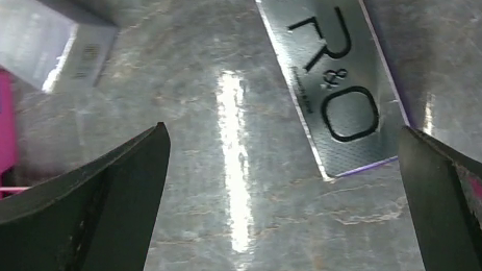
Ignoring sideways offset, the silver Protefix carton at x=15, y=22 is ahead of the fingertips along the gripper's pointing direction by 0.090 metres.
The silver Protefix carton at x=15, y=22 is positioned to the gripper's left.
